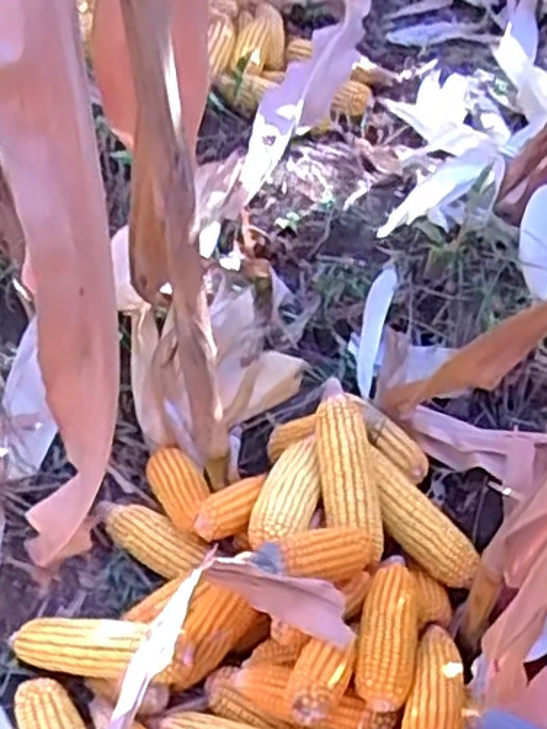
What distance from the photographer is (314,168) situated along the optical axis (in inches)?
48.56

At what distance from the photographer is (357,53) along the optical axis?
1.44 m

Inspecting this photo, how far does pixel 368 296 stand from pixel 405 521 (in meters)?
0.32

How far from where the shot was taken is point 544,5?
154.1cm

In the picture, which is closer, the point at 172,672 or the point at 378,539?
the point at 172,672

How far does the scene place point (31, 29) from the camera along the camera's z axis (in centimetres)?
44.6

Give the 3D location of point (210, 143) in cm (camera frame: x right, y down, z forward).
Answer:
(-8.3, -29.5, 124.6)

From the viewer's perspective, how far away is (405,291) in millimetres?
1051

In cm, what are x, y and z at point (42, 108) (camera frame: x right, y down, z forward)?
(-11.5, -12.6, 47.1)

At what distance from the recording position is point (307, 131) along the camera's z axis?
52.74 inches

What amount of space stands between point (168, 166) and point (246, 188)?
1.912 ft

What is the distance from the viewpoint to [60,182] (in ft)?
1.63

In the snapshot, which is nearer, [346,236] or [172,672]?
[172,672]

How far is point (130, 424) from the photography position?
103.3 centimetres

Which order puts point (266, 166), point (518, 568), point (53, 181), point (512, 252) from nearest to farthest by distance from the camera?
1. point (53, 181)
2. point (518, 568)
3. point (512, 252)
4. point (266, 166)

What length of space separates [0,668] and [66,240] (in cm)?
47.2

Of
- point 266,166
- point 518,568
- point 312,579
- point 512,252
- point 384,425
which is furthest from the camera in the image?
point 266,166

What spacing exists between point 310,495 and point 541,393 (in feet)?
1.01

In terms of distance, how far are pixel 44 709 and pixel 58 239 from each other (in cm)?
43.6

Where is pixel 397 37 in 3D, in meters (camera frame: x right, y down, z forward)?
(0.223, -0.566, 1.599)

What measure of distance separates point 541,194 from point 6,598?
79.1cm

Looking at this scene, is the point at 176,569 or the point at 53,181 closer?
the point at 53,181

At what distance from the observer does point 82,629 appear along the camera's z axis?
0.77 m
